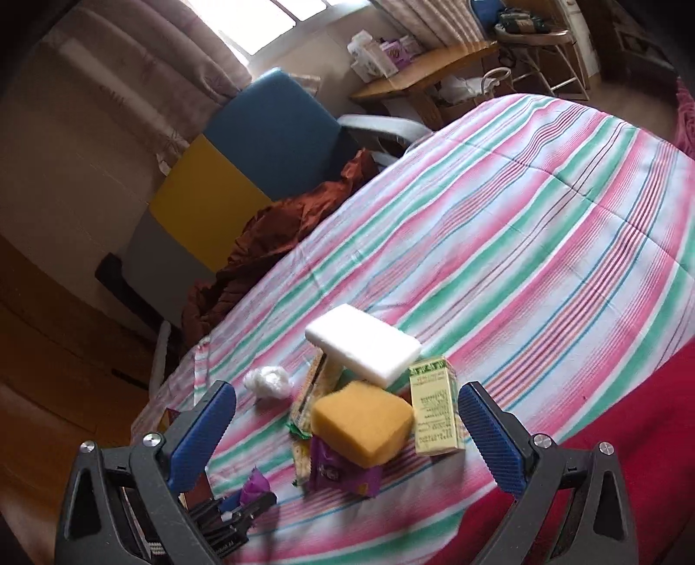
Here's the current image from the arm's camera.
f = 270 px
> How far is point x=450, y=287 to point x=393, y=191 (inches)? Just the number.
8.7
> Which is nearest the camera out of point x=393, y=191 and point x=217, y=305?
point x=393, y=191
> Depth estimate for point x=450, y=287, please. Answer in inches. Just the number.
10.1
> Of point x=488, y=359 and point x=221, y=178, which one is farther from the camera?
point x=221, y=178
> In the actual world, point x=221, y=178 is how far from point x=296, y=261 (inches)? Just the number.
25.7
